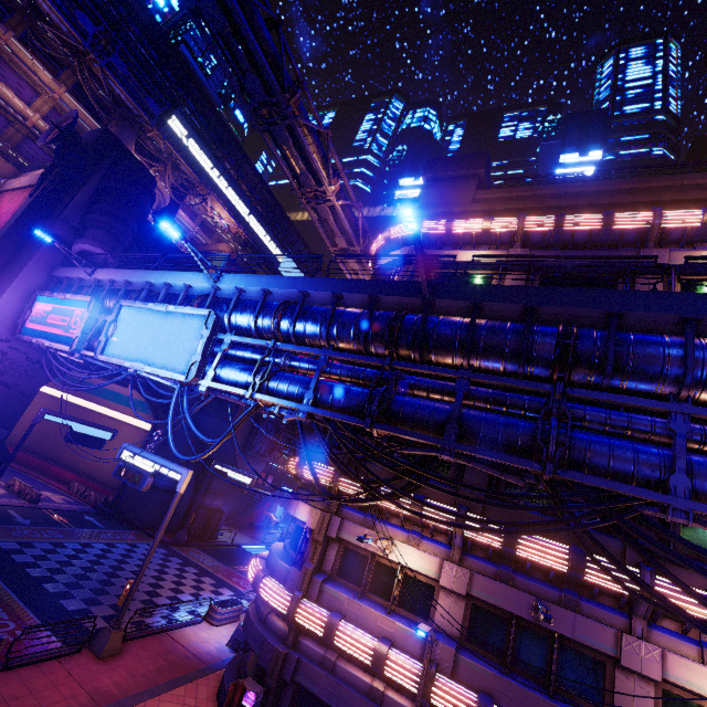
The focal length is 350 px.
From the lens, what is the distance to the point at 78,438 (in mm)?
24547

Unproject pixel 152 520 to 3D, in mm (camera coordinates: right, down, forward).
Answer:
(-18327, 15298, 32312)

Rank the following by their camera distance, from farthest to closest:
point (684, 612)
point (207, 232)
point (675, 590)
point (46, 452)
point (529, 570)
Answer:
1. point (207, 232)
2. point (46, 452)
3. point (529, 570)
4. point (675, 590)
5. point (684, 612)

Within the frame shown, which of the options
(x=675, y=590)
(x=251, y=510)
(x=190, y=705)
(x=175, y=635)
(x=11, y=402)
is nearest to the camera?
(x=675, y=590)

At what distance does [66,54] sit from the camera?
3850cm

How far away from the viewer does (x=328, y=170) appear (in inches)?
800

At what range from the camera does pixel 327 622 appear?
12.2 m

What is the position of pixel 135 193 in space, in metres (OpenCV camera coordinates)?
(-15.65, -11.45, 25.36)

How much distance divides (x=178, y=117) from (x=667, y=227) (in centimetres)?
5148

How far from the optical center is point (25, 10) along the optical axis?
3200 cm

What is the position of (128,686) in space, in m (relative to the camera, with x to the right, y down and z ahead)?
(-8.13, 12.05, 12.79)

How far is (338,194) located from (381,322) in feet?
42.6

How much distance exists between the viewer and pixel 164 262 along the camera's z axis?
1205 inches

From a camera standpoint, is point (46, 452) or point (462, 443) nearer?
point (462, 443)

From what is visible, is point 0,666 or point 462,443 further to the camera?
point 0,666

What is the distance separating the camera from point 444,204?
22.5m

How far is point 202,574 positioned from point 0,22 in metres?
53.5

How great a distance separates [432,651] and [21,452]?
1872 inches

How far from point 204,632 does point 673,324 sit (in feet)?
77.6

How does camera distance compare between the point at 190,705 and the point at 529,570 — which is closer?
the point at 529,570

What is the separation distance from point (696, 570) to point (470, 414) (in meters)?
5.57

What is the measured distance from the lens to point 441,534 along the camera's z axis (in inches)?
515

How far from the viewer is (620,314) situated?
9.14 meters
